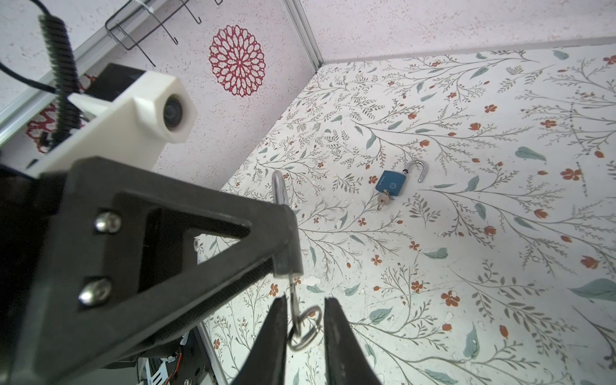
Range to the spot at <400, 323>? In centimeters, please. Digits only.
26
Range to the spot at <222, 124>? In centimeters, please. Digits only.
65
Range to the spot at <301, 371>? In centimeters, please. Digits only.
28
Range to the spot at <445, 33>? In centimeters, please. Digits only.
48
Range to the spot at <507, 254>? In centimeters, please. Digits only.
25
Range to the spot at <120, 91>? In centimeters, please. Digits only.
12
